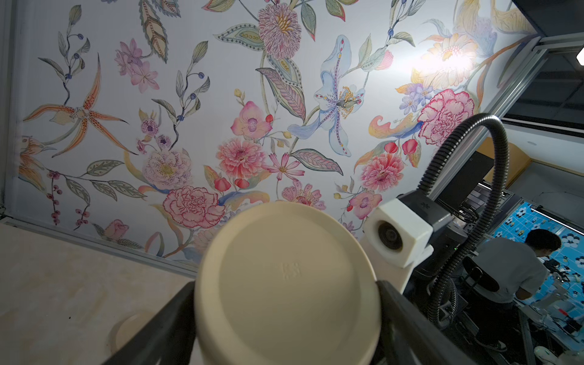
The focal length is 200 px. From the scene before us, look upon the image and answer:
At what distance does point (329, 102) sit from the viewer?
510 mm

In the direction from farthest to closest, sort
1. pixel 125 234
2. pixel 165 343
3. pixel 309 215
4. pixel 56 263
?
pixel 125 234 → pixel 56 263 → pixel 309 215 → pixel 165 343

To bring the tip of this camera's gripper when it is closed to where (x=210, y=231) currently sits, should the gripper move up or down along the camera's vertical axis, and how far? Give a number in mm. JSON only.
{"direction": "down", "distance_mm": 96}

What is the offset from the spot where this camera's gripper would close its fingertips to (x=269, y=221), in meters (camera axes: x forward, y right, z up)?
(0.005, -0.010, 0.031)

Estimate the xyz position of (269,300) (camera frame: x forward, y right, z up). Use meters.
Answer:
(0.079, -0.008, -0.044)

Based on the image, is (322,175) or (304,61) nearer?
(304,61)

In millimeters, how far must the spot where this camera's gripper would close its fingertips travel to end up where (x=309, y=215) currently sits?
35

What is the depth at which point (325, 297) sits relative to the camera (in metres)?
0.084

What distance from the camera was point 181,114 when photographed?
480 millimetres

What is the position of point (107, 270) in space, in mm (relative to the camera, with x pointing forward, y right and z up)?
(477, -423, -202)

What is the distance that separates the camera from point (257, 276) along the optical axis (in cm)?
8.4

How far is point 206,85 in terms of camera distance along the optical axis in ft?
1.522

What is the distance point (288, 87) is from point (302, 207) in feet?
1.428

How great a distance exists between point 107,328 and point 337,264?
0.536 meters

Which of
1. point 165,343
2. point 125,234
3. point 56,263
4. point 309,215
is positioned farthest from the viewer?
point 125,234

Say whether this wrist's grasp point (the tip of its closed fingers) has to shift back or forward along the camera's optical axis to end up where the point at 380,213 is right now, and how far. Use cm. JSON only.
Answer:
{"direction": "forward", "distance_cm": 3.6}

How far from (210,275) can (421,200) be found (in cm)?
13.8

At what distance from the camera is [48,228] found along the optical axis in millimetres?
540

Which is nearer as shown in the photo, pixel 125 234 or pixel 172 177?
pixel 172 177

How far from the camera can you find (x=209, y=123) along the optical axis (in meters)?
0.495

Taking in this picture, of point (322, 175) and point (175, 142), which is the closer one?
point (175, 142)

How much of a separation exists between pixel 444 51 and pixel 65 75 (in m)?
0.854

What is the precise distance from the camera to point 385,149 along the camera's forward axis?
579mm

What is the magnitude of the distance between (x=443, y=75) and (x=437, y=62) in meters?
0.038

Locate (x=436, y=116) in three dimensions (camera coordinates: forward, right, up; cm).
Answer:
(56.1, 40.6, 15.9)

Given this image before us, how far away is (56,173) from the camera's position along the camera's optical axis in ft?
1.622
